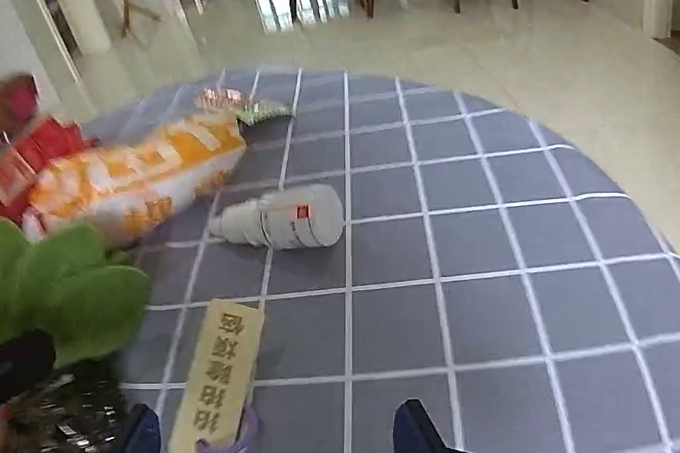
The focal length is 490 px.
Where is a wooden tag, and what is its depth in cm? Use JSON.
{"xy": [217, 394], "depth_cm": 15.0}
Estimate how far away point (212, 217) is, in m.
0.227
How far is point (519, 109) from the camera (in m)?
1.435
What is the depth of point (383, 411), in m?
0.142
